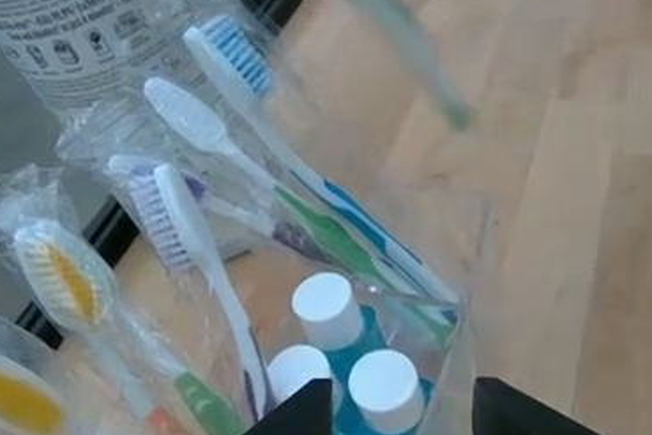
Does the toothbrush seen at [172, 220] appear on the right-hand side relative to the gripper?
No.
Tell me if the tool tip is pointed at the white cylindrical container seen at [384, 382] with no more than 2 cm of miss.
No.
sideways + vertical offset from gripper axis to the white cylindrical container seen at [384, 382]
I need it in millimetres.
It's 1 mm to the right and 32 mm down in the gripper's frame.
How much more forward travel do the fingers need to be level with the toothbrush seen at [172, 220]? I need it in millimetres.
That'd be 66 mm.
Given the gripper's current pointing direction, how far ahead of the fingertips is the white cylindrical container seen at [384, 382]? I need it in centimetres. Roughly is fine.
6 cm more.
